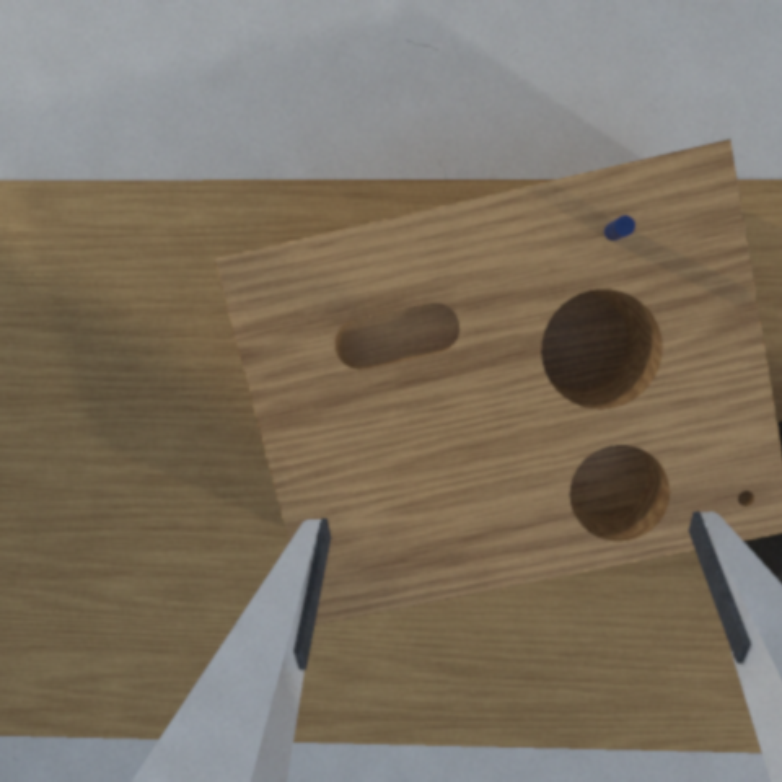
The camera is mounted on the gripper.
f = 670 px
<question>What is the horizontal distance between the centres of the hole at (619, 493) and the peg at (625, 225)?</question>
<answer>0.083 meters</answer>
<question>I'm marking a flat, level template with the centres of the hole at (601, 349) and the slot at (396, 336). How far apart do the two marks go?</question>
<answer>0.065 meters</answer>
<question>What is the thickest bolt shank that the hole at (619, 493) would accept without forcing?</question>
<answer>0.032 meters</answer>
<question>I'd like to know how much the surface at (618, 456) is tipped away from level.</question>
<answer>0°</answer>
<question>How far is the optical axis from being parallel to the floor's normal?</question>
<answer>11°</answer>
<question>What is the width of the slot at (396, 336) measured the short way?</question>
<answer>0.016 meters</answer>
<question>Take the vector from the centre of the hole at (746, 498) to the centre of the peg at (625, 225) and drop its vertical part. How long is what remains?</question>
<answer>0.096 meters</answer>
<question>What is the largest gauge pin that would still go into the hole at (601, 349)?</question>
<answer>0.038 meters</answer>
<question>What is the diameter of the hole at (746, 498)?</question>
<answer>0.005 meters</answer>
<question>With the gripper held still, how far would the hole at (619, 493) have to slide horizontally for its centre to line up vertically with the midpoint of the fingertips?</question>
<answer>0.040 meters</answer>
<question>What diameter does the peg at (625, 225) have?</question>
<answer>0.006 meters</answer>
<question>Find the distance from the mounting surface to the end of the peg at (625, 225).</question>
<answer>0.016 meters</answer>
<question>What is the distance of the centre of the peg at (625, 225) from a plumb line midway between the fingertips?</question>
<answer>0.082 meters</answer>
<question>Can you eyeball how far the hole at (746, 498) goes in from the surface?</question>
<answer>0.005 meters</answer>
